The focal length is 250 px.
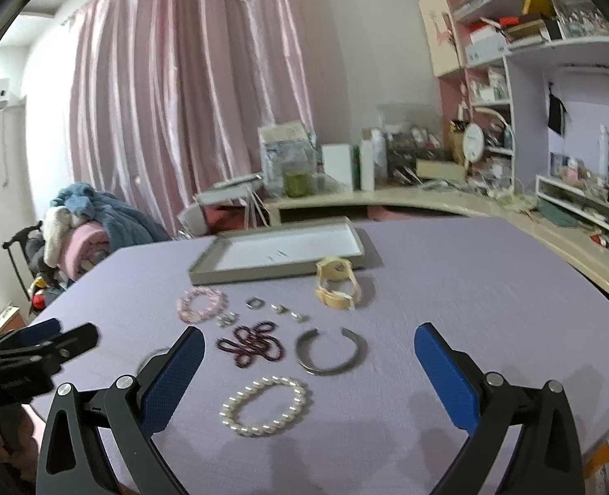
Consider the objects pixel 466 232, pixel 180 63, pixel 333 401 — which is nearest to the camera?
pixel 333 401

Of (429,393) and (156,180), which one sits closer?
(429,393)

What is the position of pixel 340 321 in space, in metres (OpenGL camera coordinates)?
(0.041, -0.086, -0.285)

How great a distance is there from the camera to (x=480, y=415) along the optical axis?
0.05 meters

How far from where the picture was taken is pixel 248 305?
0.33m

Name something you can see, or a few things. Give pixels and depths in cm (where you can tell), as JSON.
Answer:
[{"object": "table", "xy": [453, 275], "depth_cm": 33.2}, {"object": "open grey cuff", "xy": [331, 350], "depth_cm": 24.5}, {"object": "cream-coloured watch", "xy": [336, 283], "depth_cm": 35.9}, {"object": "white pearl bracelet", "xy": [265, 406]}, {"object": "shallow grey tray", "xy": [278, 270], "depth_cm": 38.7}, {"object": "pink bead bracelet", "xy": [201, 304]}]

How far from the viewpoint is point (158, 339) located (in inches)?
11.06

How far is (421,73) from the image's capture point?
39.41 inches

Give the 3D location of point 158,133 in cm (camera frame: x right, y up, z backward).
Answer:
(-76.1, 59.7, -106.8)

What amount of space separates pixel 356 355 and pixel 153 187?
1.39m

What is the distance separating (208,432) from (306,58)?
4.259ft

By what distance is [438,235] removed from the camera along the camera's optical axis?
18.50 inches

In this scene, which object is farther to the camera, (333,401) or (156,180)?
(156,180)

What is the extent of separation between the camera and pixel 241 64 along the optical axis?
101.3 centimetres

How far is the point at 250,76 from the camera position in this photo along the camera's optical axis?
41.34 inches

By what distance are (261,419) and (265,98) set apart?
50.40 inches

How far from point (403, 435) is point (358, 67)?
1.39 metres

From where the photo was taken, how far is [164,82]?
3.147 feet
